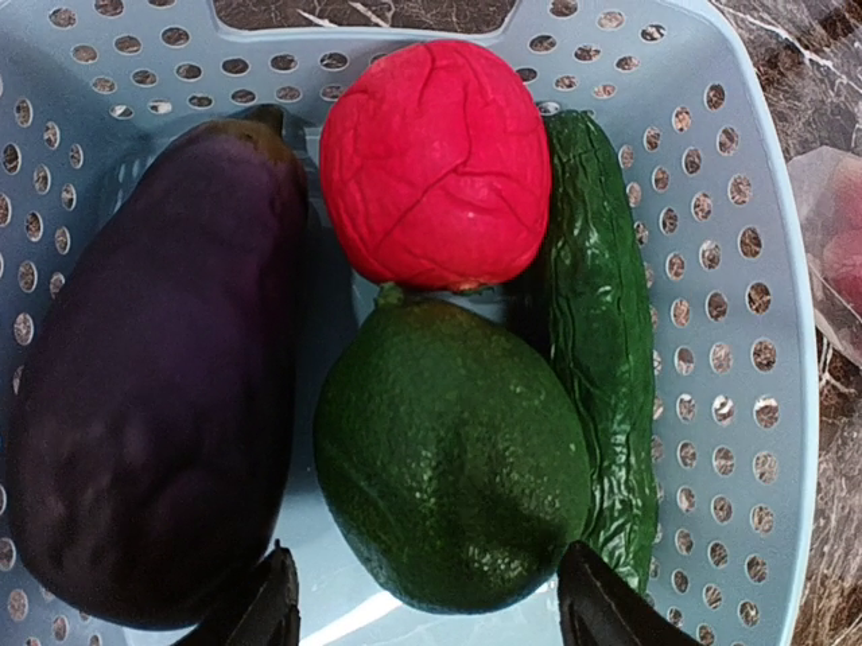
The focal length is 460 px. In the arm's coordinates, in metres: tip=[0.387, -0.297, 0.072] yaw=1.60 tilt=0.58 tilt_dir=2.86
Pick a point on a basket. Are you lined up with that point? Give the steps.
Basket: at (754, 269)
Where the gripper would land: (430, 569)
Gap right in the image ≈ 0.085 m
Gap up in the image ≈ 0.068 m
Image right, in the arm's axes = (cos(yaw), sin(yaw)) = (cos(1.60), sin(1.60)) = (-0.029, 1.000)
Image up, in the arm's axes = (-sin(yaw), cos(yaw)) = (-1.000, -0.029)
Move = gap right × image right + gap up × image up = 0.085 × (-0.029, 1.000) + 0.068 × (-1.000, -0.029) = (-0.070, 0.083) m
Goal = tip + move = (0.387, -0.297) + (-0.070, 0.083) = (0.317, -0.214) m
Length of the move = √((-0.070)² + 0.083²) = 0.109 m
Lined up (within 0.02 m)? 0.109 ≥ 0.02, so no
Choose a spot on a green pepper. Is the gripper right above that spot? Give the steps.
Green pepper: at (451, 473)
Where the gripper would land: (430, 569)
Gap right in the image ≈ 0.003 m
Gap up in the image ≈ 0.024 m
Image right, in the arm's axes = (cos(yaw), sin(yaw)) = (cos(1.60), sin(1.60)) = (-0.029, 1.000)
Image up, in the arm's axes = (-sin(yaw), cos(yaw)) = (-1.000, -0.029)
Move = gap right × image right + gap up × image up = 0.003 × (-0.029, 1.000) + 0.024 × (-1.000, -0.029) = (-0.024, 0.002) m
Goal = tip + move = (0.387, -0.297) + (-0.024, 0.002) = (0.363, -0.295) m
Length of the move = √((-0.024)² + 0.002²) = 0.024 m
Lined up (within 0.02 m)? 0.024 ≥ 0.02, so no
